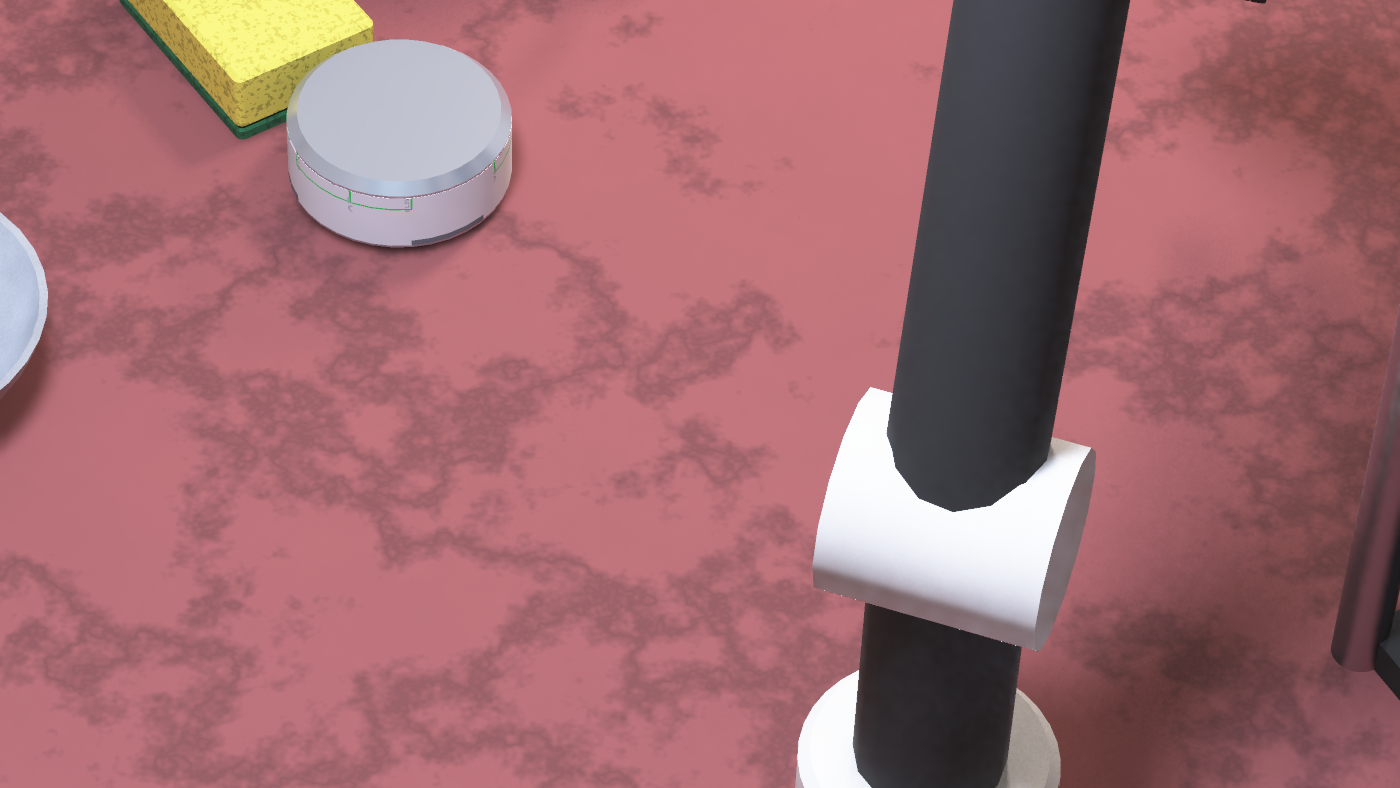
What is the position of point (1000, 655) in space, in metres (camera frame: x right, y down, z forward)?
(0.097, 0.084, 1.546)

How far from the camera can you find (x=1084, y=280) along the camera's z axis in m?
1.813

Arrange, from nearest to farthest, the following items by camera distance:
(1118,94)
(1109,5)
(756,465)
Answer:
1. (1109,5)
2. (756,465)
3. (1118,94)

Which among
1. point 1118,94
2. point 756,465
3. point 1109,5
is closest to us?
point 1109,5

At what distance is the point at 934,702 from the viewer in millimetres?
1553

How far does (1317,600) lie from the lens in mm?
1709

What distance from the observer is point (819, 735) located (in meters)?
1.615

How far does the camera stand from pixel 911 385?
4.852ft

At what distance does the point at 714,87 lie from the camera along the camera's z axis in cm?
187.7

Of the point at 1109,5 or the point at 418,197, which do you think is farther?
the point at 418,197

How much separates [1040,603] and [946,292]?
0.109 metres

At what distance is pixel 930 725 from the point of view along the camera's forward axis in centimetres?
156.2

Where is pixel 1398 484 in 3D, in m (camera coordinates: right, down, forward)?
(0.234, 0.030, 1.614)

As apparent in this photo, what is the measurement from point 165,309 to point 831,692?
0.319 meters

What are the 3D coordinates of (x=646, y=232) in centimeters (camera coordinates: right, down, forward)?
(-2.0, -6.1, 182.2)

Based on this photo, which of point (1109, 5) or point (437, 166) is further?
point (437, 166)

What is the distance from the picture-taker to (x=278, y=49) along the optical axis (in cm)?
183.6

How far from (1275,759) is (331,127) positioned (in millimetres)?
431

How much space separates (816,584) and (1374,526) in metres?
0.222

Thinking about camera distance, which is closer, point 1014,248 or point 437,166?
point 1014,248

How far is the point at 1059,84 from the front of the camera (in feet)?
4.601

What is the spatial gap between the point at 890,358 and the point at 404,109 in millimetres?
207

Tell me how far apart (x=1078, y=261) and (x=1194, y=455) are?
314 millimetres
